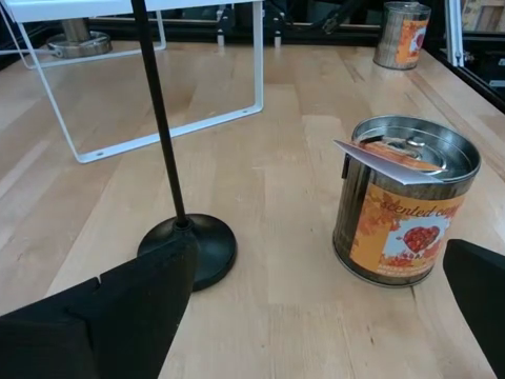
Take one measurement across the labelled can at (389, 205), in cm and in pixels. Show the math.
Actual size ≈ 11.3 cm
Edges: (357, 274), (430, 121)
Apparent size = √((430 - 357)² + (274 - 121)²) = 170 px
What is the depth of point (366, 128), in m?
0.218
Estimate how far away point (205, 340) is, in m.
0.195
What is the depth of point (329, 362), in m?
0.189
